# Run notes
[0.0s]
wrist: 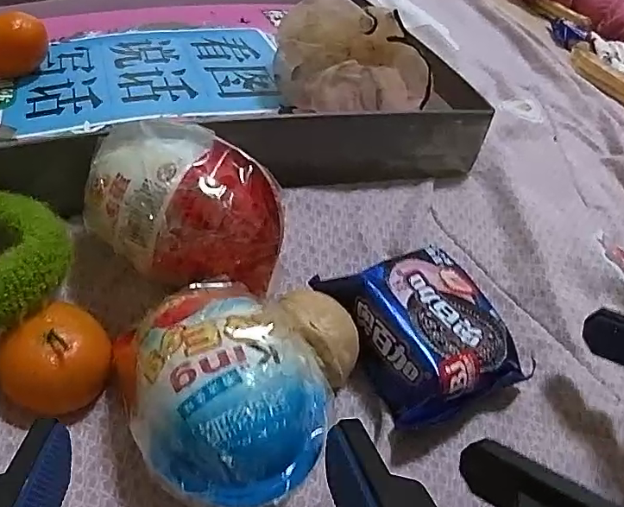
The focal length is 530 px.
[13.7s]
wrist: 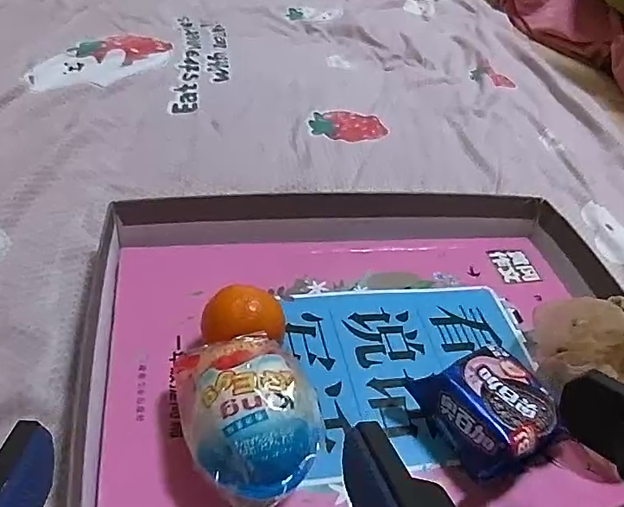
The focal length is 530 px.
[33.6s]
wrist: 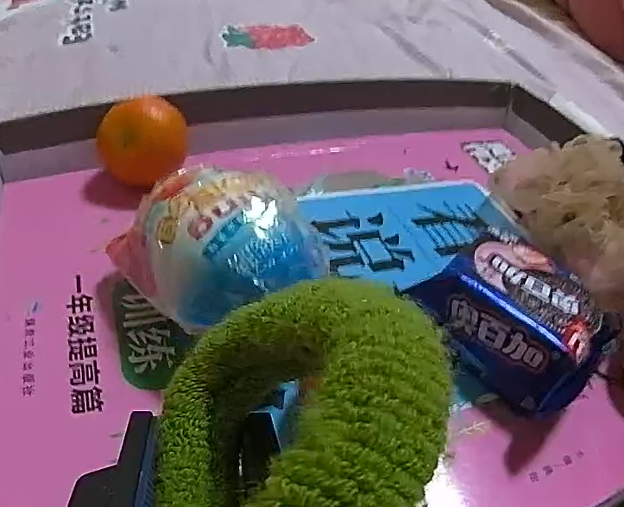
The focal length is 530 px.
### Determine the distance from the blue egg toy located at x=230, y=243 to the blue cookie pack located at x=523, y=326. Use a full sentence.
The actual distance between the blue egg toy located at x=230, y=243 and the blue cookie pack located at x=523, y=326 is close to 87 millimeters.

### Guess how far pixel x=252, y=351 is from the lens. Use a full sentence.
From the viewpoint of this photo, pixel x=252, y=351 is 95 millimeters away.

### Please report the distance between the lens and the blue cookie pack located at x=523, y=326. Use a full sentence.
The blue cookie pack located at x=523, y=326 lies at roughly 147 millimeters from the camera.

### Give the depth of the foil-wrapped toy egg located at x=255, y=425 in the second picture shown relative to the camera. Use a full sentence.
Measured from the camera, the foil-wrapped toy egg located at x=255, y=425 in the second picture shown is 178 millimeters away.

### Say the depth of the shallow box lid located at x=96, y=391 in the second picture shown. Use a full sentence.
The estimated depth of the shallow box lid located at x=96, y=391 in the second picture shown from the camera is 216 millimeters.

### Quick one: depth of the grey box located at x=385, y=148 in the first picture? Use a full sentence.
The grey box located at x=385, y=148 in the first picture appears at a camera distance of 246 millimeters.

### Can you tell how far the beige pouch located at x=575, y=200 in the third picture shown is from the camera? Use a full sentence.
The estimated depth of the beige pouch located at x=575, y=200 in the third picture shown from the camera is 195 millimeters.

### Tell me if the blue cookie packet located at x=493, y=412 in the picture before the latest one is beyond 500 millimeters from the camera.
No

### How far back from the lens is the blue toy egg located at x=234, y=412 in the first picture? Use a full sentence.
In camera coordinates, the blue toy egg located at x=234, y=412 in the first picture has a depth of 116 millimeters.

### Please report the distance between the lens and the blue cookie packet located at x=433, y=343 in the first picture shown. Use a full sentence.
The blue cookie packet located at x=433, y=343 in the first picture shown is at a depth of 170 millimeters.

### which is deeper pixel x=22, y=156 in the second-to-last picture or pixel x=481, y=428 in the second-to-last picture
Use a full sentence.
Between pixel x=22, y=156 in the second-to-last picture and pixel x=481, y=428 in the second-to-last picture, the greater distance from the camera belongs to pixel x=22, y=156 in the second-to-last picture.

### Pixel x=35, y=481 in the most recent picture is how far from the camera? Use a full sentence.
The camera is separated from pixel x=35, y=481 in the most recent picture by 119 millimeters.

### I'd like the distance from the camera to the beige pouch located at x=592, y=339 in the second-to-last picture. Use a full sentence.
The distance from the camera to the beige pouch located at x=592, y=339 in the second-to-last picture is 242 millimeters.

